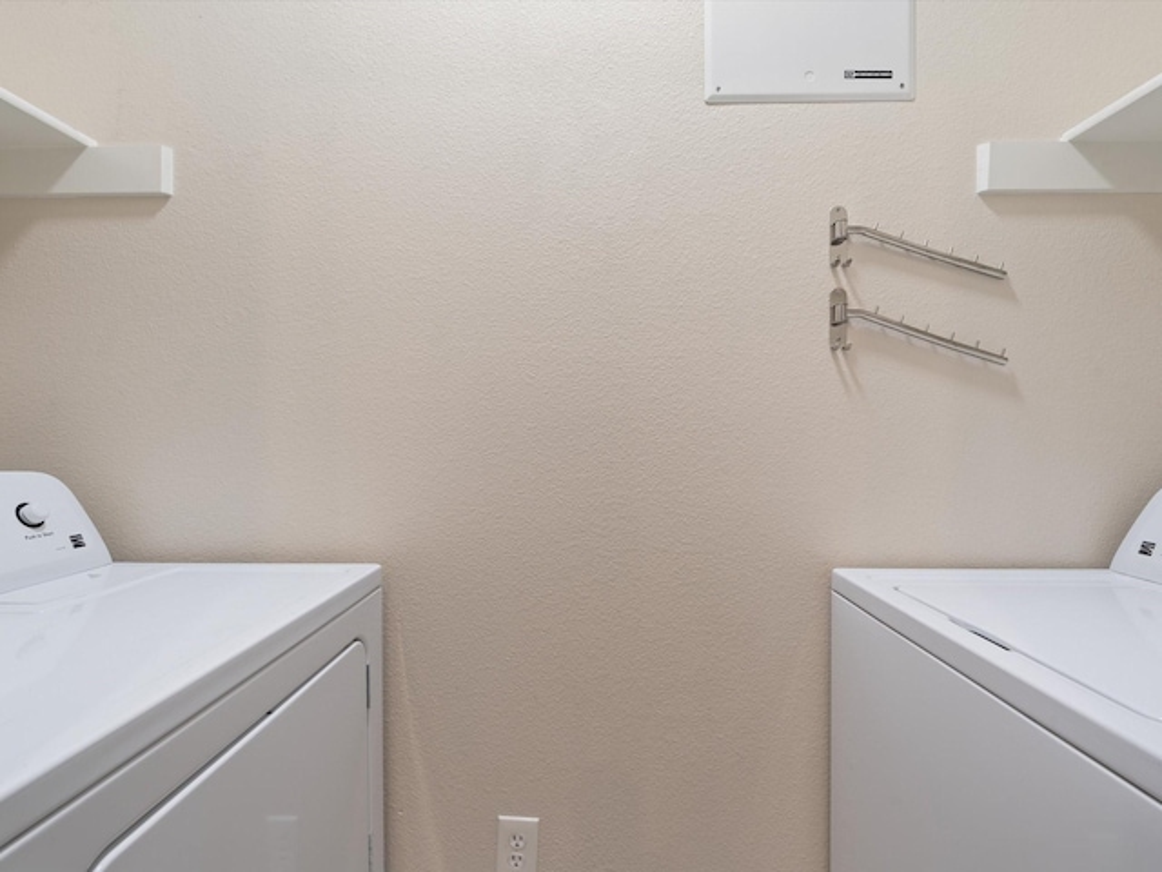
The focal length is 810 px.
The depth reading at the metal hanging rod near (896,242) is 4.2 ft.
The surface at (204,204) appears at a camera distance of 4.4 ft.
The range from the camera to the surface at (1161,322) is 4.3 ft.
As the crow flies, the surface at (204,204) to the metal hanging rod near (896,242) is 3.7 ft.
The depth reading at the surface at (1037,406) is 4.3 ft.
